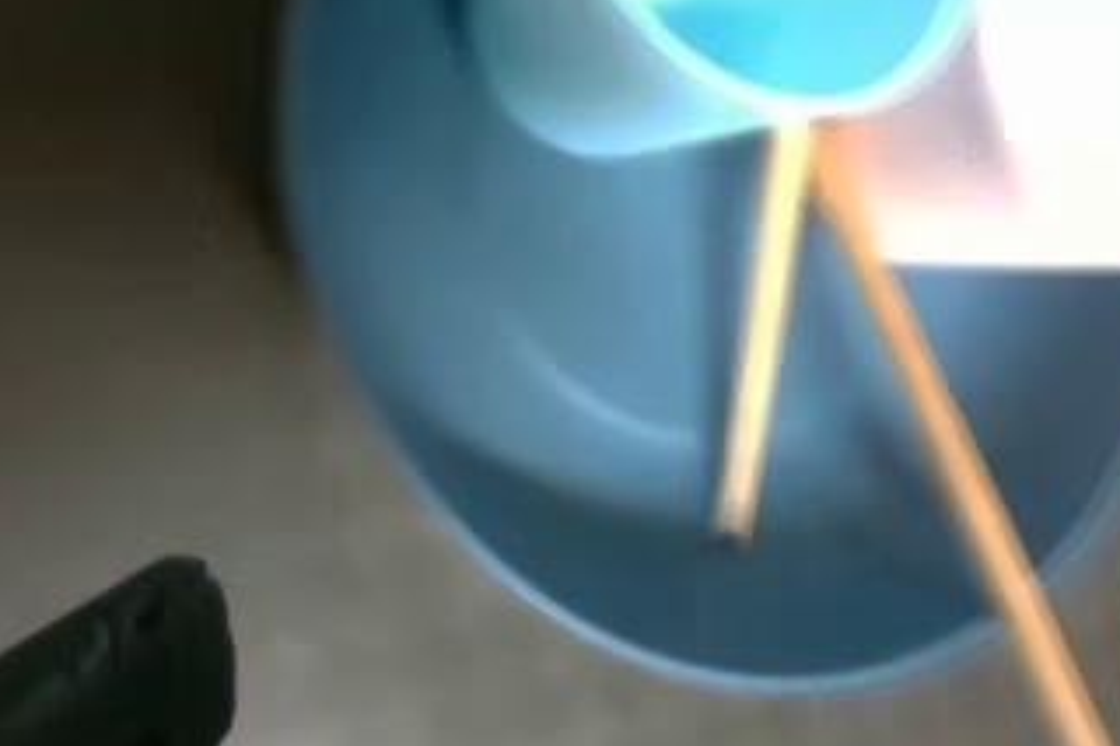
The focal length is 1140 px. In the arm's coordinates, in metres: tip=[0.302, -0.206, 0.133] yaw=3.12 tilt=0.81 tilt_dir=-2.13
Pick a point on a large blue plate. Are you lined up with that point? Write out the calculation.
Large blue plate: pixel (523, 267)
Where the gripper would land if it went straight down: (324, 528)
Offset right in the picture ≈ 0.036 m
Offset up in the picture ≈ 0.052 m
Picture right, in the arm's axes = (cos(yaw), sin(yaw)) = (cos(3.12), sin(3.12)) = (-1.000, 0.022)
Picture up, in the arm's axes = (-sin(yaw), cos(yaw)) = (-0.022, -1.000)
Move = offset right × picture right + offset up × picture up = 0.036 × (-1.000, 0.022) + 0.052 × (-0.022, -1.000) = (-0.037, -0.051) m
New position = tip + move = (0.302, -0.206) + (-0.037, -0.051) = (0.265, -0.257) m
Length of the move = √((-0.037)² + (-0.051)²) = 0.063 m
Lined up (within 0.02 m)? 0.063 ≥ 0.02, so no
